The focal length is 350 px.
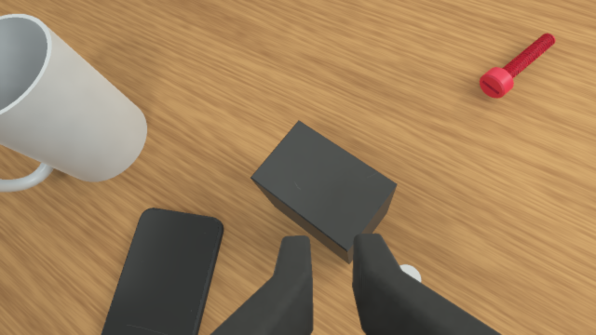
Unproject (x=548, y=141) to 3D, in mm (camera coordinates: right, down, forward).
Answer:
(191, -20, 269)

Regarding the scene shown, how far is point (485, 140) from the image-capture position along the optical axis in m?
0.277

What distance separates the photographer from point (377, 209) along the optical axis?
0.197m

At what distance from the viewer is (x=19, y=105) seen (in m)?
0.215

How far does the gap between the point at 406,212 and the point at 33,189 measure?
330 mm

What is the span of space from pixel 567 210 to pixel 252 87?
0.878ft

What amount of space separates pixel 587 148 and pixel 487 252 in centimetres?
11.2

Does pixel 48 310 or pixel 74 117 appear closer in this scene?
pixel 74 117

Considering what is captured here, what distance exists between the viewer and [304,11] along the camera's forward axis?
13.80 inches

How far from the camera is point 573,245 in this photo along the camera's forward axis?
242 mm

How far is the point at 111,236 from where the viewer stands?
296 mm

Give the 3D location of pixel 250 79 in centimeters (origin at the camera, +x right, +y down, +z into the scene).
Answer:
(-4.5, -8.3, 33.1)

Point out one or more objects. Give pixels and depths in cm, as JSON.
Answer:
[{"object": "box", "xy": [324, 189], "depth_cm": 20.6}, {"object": "mug", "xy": [61, 108], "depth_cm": 23.8}, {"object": "phone", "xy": [166, 274], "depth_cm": 26.9}, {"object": "bolt", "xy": [504, 76], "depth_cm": 26.9}]

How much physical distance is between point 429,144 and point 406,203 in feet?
0.173

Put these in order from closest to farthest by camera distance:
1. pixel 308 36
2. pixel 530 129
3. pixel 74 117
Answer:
pixel 74 117 → pixel 530 129 → pixel 308 36

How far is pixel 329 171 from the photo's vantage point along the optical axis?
20.9 cm

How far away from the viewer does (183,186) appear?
30.2 cm

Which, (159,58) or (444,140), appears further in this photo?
(159,58)
